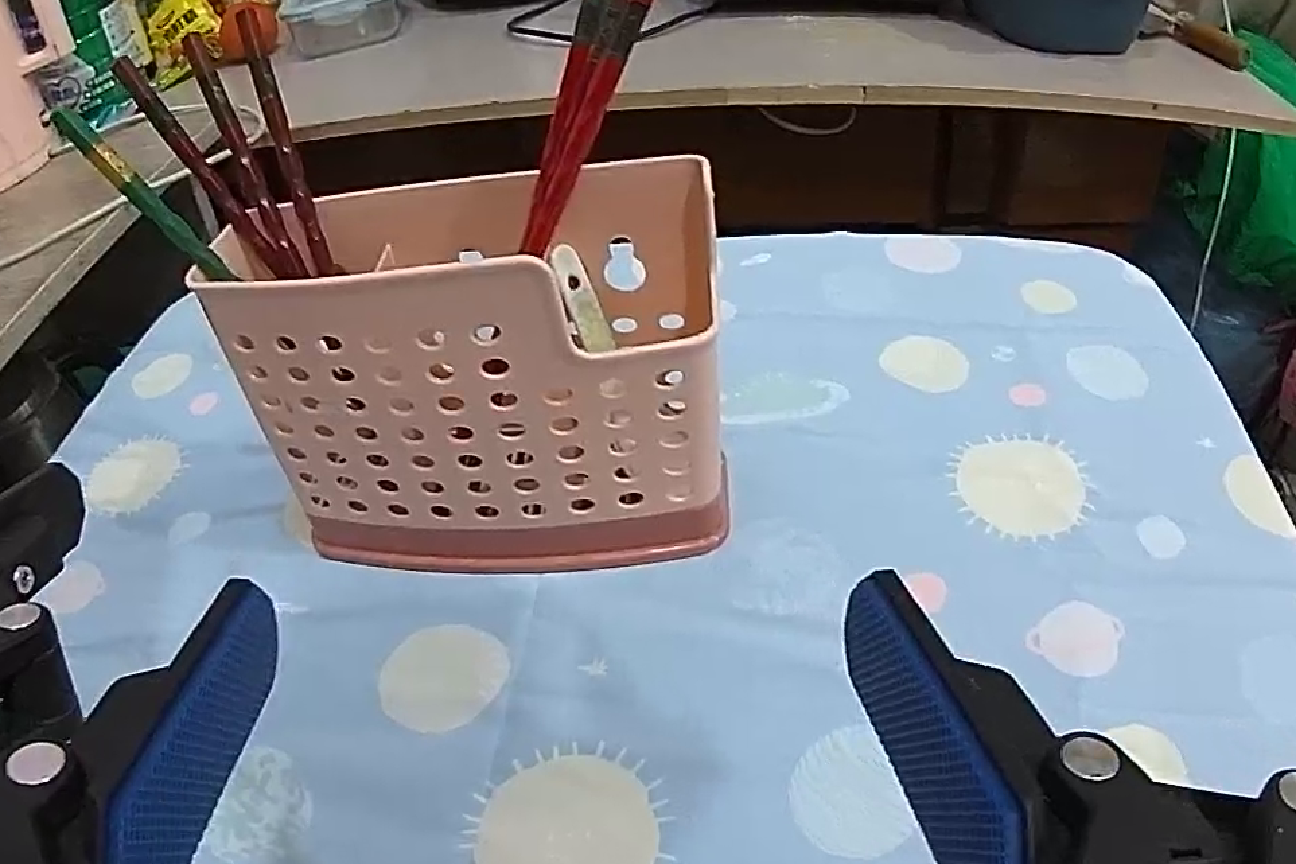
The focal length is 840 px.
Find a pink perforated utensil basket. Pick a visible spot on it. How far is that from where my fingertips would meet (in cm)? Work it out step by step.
Where the fingertips would meet: pixel (569, 601), depth ≈ 12.9 cm
Pink perforated utensil basket: pixel (439, 423), depth ≈ 29.9 cm
Forward = object depth − fingertip depth = 29.9 − 12.9 = 17.0 cm
Right of the fingertips ≈ -4.5 cm
Down from the fingertips ≈ -1.8 cm
Distance = √(forward² + right² + down²) = √(17.0² + (-4.5)² + (-1.8)²) = 17.7 cm
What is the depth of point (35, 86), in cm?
68.9
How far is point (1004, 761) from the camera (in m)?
0.071
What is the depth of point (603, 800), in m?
0.258
